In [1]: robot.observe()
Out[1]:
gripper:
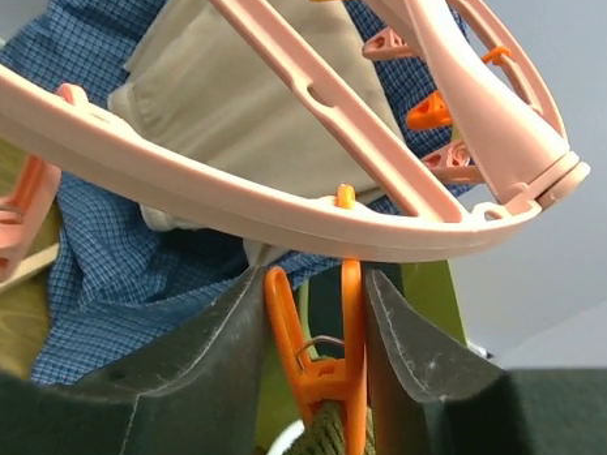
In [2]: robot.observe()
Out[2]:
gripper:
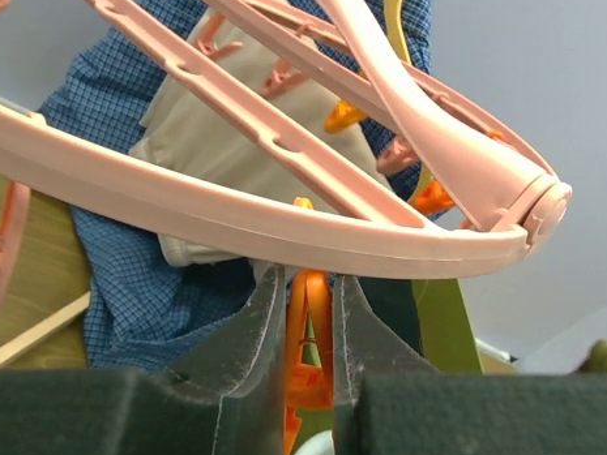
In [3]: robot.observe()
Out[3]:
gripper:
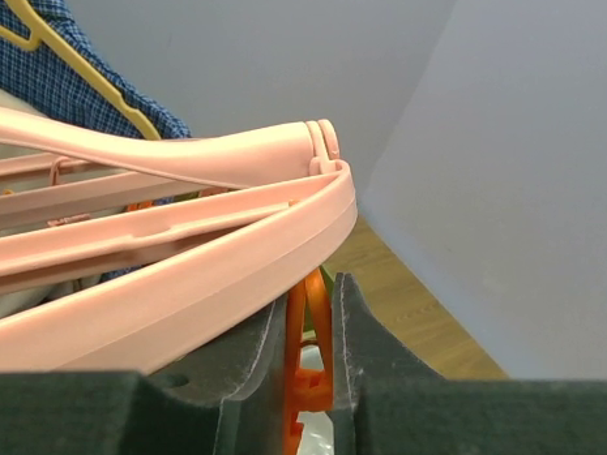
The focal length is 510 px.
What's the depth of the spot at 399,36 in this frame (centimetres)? 93.1 centimeters.
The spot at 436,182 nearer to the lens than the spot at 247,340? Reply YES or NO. NO.
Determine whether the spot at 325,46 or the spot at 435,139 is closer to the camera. The spot at 325,46.
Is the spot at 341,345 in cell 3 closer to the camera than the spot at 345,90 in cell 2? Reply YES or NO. YES.
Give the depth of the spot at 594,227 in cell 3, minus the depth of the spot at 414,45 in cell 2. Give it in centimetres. 39.6 centimeters.
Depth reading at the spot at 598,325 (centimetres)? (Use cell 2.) 98.2 centimeters.
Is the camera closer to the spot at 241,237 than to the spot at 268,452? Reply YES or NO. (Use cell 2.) NO.
